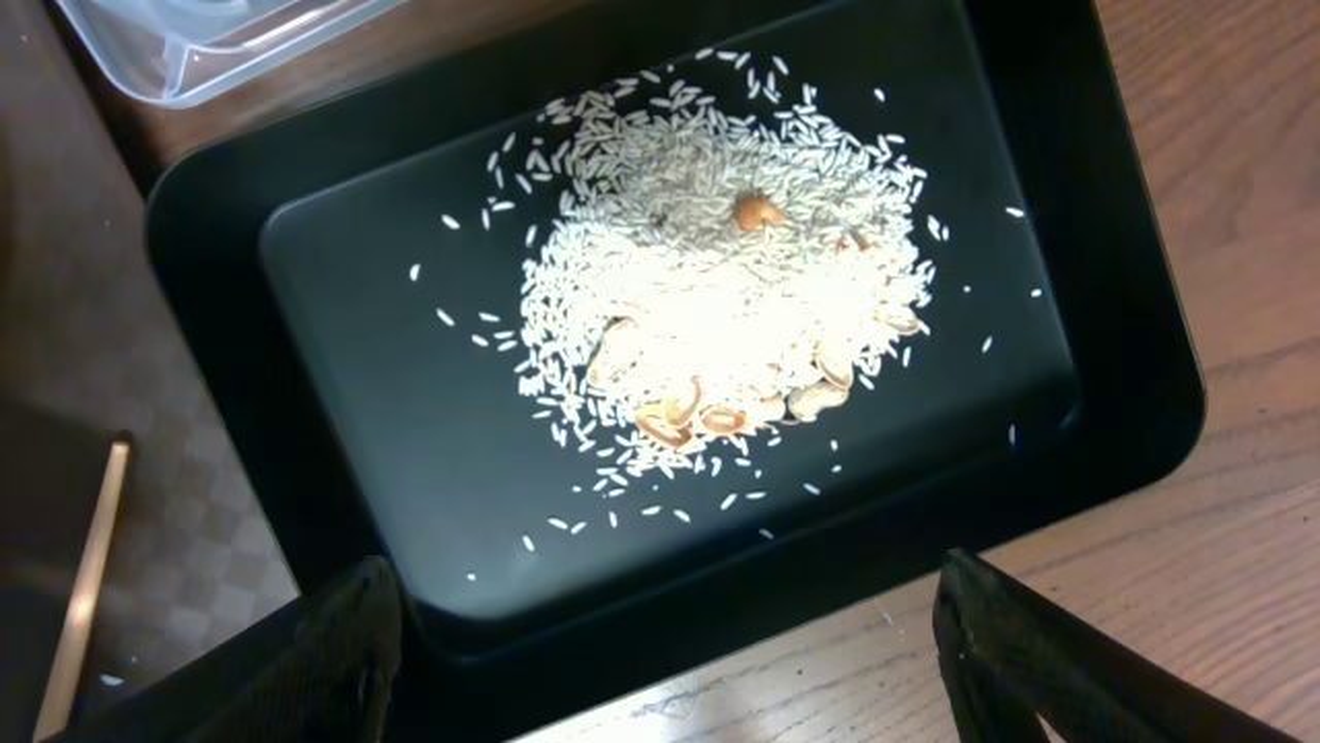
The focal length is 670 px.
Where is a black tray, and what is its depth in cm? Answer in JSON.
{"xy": [295, 209], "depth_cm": 21.5}
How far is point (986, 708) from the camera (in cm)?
8.2
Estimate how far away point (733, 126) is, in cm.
22.1
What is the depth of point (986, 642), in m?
0.080
